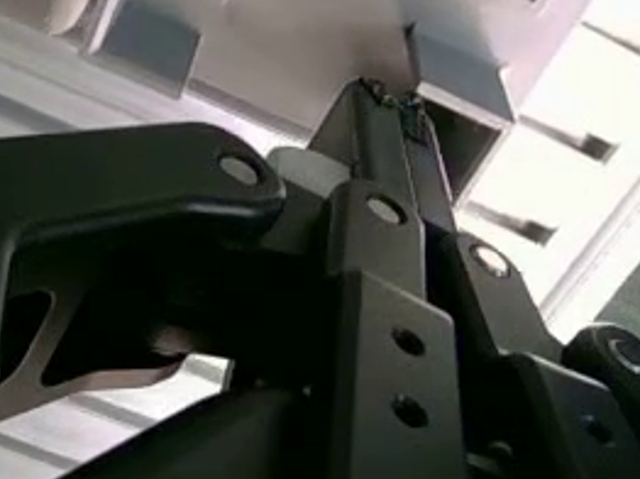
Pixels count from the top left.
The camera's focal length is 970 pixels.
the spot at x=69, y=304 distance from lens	10.0 centimeters.
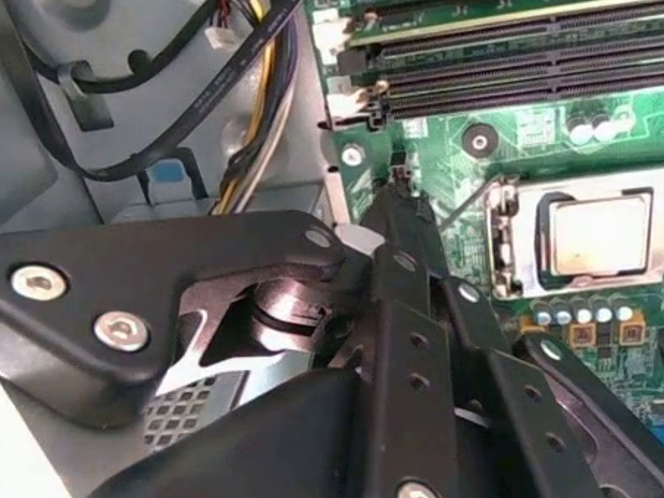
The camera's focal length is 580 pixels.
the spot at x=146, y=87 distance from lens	21.9 centimeters.
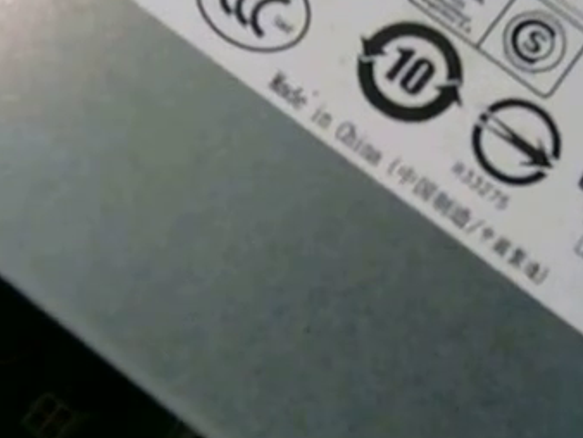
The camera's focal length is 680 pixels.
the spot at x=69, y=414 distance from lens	18.0 centimeters.
